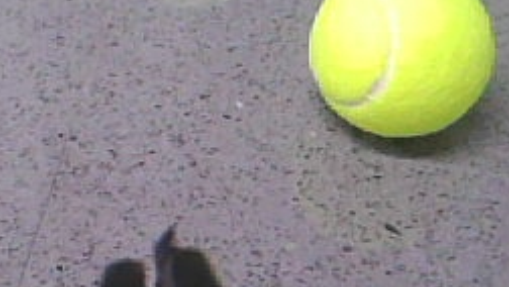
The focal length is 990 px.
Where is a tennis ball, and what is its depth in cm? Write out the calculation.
Pixel: (402, 41)
Edges: (310, 48), (493, 48)
Apparent size = 493 − 310 = 183 px
True size ≈ 6.6 cm
Distance from the camera = focal length × true size ÷ apparent size = 990 × 6.6 ÷ 183 = 35.7 cm
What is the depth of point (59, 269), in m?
0.34
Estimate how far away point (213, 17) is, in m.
0.45
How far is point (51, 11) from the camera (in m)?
0.45
